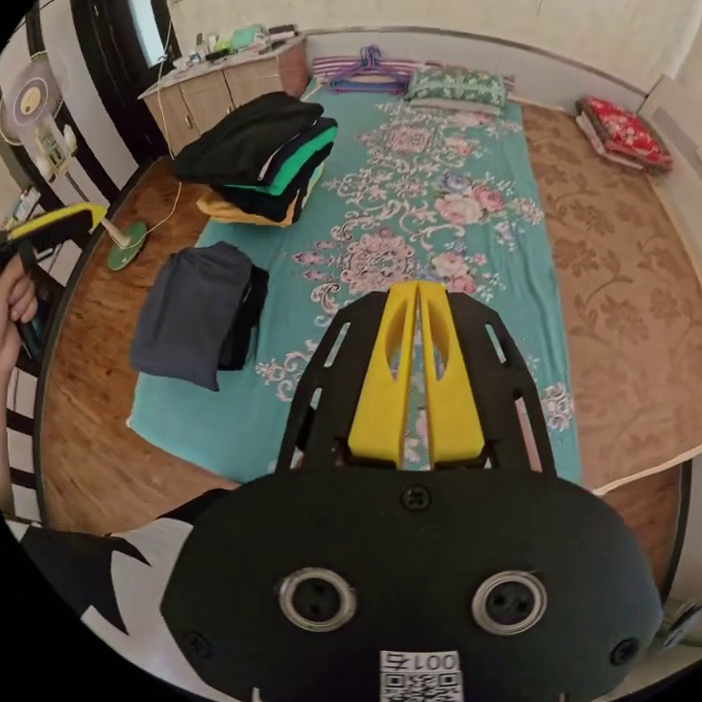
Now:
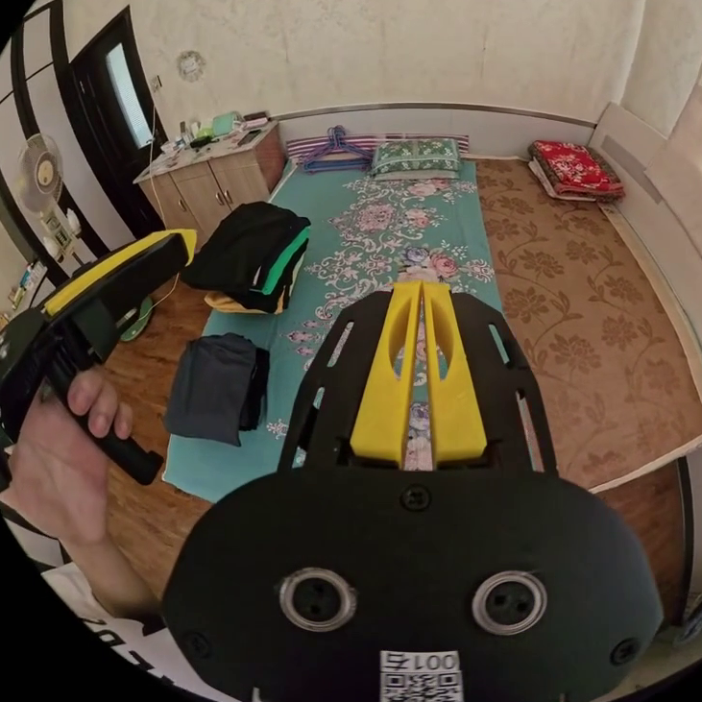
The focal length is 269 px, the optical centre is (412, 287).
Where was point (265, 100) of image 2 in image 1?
[295, 13]
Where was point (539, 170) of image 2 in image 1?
[587, 125]
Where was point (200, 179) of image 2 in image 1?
[211, 91]
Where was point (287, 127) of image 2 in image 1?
[316, 43]
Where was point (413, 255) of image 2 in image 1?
[453, 183]
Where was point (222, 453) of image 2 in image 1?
[196, 399]
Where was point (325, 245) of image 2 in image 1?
[348, 161]
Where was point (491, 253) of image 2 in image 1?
[539, 195]
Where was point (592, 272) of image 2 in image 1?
[641, 237]
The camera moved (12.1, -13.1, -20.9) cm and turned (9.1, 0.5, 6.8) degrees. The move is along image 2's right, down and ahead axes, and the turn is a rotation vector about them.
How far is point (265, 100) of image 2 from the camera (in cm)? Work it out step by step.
Same point in image 1: (295, 13)
Lens distortion: too large to triangulate
Estimated depth ≈ 175.6 cm
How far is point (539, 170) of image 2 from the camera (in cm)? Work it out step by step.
Same point in image 1: (587, 125)
Lens distortion: too large to triangulate
Estimated depth ≈ 198.5 cm
